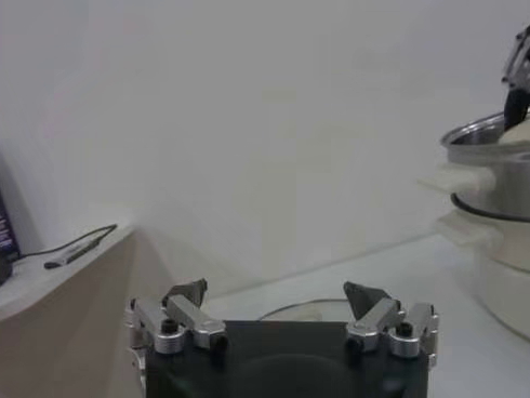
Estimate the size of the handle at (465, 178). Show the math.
True size ≈ 7.4 cm
Endpoints: (420, 178), (494, 178)
Apparent size = 494 − 420 = 74 px
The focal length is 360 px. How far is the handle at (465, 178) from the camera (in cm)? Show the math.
Distance = focal length × true size / apparent size = 360 × 7.4 / 74 = 36.0 cm
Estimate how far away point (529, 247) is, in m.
0.328
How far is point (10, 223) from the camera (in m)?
0.701
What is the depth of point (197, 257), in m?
0.738
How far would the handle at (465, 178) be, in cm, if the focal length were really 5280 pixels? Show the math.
Distance = focal length × true size / apparent size = 5280 × 7.4 / 74 = 528.0 cm
